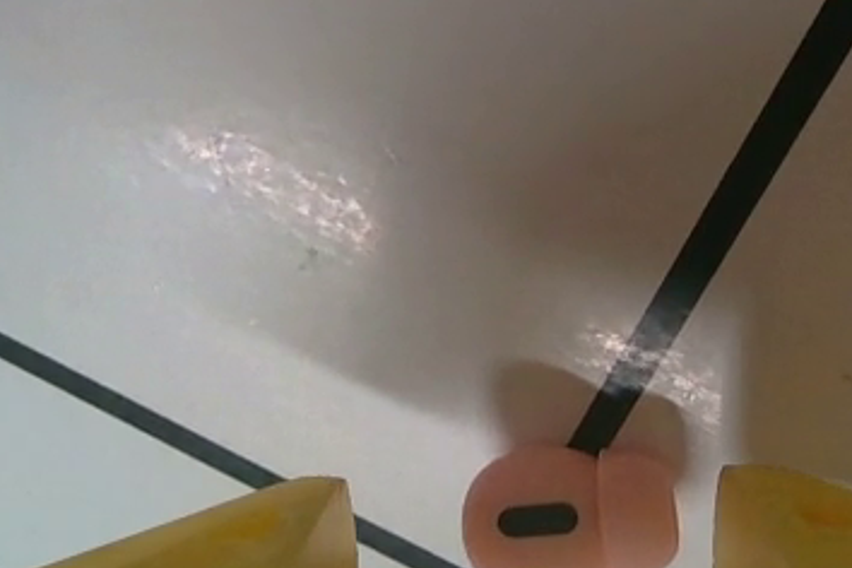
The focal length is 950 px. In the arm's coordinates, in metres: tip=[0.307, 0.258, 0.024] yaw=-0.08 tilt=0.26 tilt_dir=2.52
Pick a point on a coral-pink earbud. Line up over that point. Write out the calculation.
Coral-pink earbud: pixel (571, 530)
Where the gripper would land: (534, 510)
Error right in the image ~ 0.003 m
Error up in the image ~ -0.001 m
Image right, in the arm's axes = (cos(yaw), sin(yaw)) = (cos(-0.08), sin(-0.08)) = (0.997, -0.080)
Image up, in the arm's axes = (-sin(yaw), cos(yaw)) = (0.080, 0.997)
Move = error right * image right + error up * image up = 0.003 * (0.997, -0.080) + (-0.001) * (0.080, 0.997) = (0.003, -0.001) m
Goal = tip + move = (0.307, 0.258) + (0.003, -0.001) = (0.310, 0.257) m
Distance to move = sqrt(0.003**2 + (-0.001)**2) = 0.003 m
Lined up to begin with (within 0.02 m)? 0.003 < 0.02, so yes
